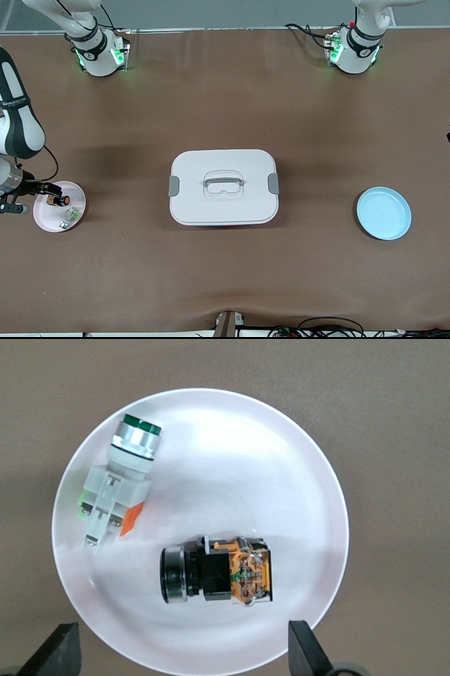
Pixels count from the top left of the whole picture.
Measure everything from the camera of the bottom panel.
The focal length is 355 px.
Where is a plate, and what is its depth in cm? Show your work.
Location: (277, 474)
Endpoints: (91, 630), (308, 435)
Size in the image = sqrt((308 - 91)^2 + (630 - 435)^2) = 292 px
Actual size: about 18.5 cm
Depth = focal length * actual size / size in the image = 355 * 18.5 / 292 = 22.5 cm
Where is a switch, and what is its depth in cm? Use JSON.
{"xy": [214, 572], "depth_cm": 21.1}
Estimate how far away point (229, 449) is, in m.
0.223
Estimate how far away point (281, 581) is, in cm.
23.5
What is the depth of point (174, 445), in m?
0.224
